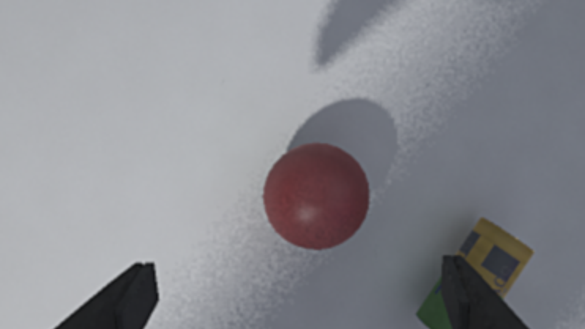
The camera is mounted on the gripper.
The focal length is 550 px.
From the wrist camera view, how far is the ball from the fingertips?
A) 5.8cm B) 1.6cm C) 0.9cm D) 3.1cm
A

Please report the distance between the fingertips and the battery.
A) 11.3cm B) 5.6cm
A

